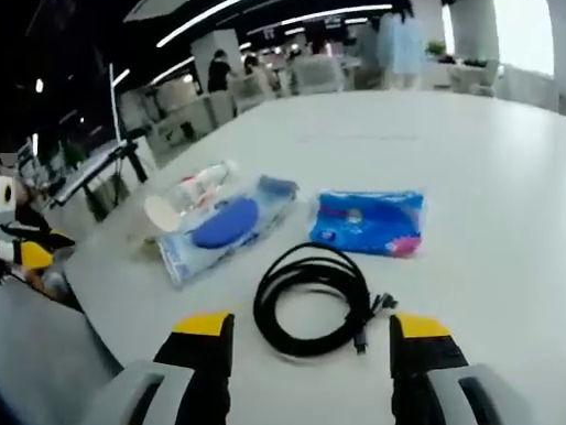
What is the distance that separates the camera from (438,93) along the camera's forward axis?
0.73 m

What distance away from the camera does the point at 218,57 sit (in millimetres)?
2849

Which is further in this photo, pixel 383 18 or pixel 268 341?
pixel 383 18

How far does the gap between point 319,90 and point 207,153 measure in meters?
2.25

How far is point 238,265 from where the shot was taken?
27.3cm

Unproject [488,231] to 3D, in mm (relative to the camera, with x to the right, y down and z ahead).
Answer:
(245, 26, 199)

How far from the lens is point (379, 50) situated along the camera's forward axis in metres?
1.80

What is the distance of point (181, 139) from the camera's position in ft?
13.62

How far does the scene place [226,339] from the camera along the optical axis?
8.0 centimetres

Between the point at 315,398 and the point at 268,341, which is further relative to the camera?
the point at 268,341

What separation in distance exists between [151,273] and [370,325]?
29.7 centimetres

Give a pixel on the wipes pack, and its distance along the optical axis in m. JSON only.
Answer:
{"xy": [224, 226], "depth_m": 0.325}

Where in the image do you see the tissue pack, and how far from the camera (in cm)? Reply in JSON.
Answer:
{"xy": [369, 221], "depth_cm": 26.2}

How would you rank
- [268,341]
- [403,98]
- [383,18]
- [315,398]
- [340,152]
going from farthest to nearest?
[383,18] → [403,98] → [340,152] → [268,341] → [315,398]

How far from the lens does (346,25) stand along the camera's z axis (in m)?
2.36

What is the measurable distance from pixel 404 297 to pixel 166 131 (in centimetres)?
484.8

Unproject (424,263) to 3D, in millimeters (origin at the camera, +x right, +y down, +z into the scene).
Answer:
(144, 54, 203)

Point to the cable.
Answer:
[312, 300]

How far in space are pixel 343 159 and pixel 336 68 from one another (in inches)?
93.57

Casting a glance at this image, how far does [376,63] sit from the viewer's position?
6.641 ft
